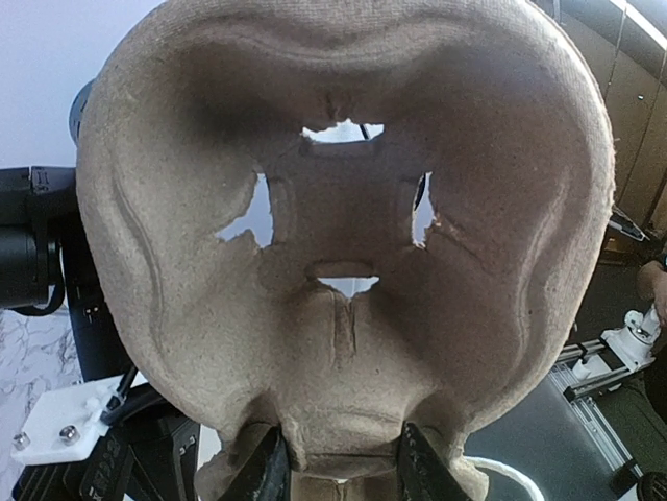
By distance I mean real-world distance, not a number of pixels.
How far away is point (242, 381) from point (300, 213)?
4.9 cm

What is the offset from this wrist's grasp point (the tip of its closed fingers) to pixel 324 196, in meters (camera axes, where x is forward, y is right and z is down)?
(0.003, -0.005, -0.070)

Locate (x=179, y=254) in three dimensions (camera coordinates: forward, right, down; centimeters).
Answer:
(7.0, -3.4, -0.1)

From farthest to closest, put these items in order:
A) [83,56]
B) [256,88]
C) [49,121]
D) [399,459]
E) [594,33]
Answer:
[594,33]
[49,121]
[83,56]
[399,459]
[256,88]

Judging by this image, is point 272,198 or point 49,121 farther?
point 49,121

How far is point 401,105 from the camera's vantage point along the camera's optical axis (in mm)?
73

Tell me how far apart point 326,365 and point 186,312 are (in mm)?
38

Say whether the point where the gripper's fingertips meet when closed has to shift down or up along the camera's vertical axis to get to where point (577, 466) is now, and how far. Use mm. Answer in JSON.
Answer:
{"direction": "down", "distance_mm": 321}

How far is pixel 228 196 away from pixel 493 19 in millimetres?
69

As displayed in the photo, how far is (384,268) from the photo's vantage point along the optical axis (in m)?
0.105

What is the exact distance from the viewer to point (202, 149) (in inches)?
2.79

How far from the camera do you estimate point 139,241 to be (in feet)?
0.199

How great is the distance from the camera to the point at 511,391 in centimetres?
7.4

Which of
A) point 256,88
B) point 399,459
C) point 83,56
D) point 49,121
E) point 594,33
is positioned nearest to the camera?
point 256,88

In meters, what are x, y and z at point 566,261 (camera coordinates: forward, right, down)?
(0.059, 0.044, 0.001)

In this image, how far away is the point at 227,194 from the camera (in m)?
0.082

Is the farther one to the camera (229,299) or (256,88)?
(229,299)

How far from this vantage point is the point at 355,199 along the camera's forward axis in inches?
3.78

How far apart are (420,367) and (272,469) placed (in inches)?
1.85

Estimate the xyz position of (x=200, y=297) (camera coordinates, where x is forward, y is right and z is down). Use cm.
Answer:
(8.0, -3.4, 1.0)

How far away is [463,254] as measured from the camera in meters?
0.085

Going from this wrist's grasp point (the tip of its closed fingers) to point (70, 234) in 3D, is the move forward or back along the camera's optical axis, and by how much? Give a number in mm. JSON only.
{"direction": "forward", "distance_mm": 45}

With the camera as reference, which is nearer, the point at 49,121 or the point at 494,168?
the point at 494,168

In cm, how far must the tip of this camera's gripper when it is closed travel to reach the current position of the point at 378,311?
4.0

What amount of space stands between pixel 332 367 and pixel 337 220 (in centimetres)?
4.0

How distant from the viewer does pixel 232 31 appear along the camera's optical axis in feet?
0.154

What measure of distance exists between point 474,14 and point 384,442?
0.309 feet
